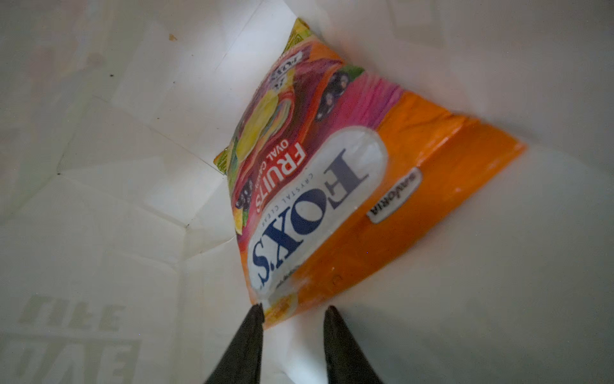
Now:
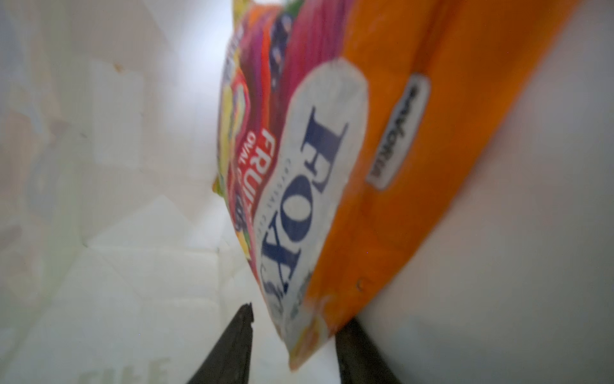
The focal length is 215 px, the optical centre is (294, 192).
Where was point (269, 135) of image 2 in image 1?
[301, 150]
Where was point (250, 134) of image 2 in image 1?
[284, 141]
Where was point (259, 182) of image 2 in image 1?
[280, 180]
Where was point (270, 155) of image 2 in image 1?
[296, 163]
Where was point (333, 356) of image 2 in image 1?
[293, 320]
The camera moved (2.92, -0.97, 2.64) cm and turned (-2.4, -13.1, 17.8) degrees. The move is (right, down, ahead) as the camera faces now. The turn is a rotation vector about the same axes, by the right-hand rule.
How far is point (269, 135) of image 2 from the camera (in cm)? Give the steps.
Match in image 1: (301, 150)
Lens distortion: small
With the camera's turn undone = (301, 150) rotated by (2.4, 13.1, -17.8) degrees = (336, 131)
Disparity in x = 336 - 269 = 67 px
Pixels from centre = 336 - 294 = 42 px
Depth = (focal length × move right - pixels from centre × move ahead) / disparity = (215 × 2.92 - 42 × 2.64) / 67 = (627.8 - 110.88) / 67 = 516.92 / 67 = 7.7 cm
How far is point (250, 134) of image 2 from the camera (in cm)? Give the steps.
Match in image 1: (284, 141)
Lens distortion: small
With the camera's turn undone = (284, 141) rotated by (2.4, 13.1, -17.8) degrees = (316, 129)
Disparity in x = 316 - 250 = 66 px
Pixels from centre = 316 - 294 = 22 px
Depth = (focal length × move right - pixels from centre × move ahead) / disparity = (215 × 2.92 - 22 × 2.64) / 66 = (627.8 - 58.08) / 66 = 569.72 / 66 = 8.6 cm
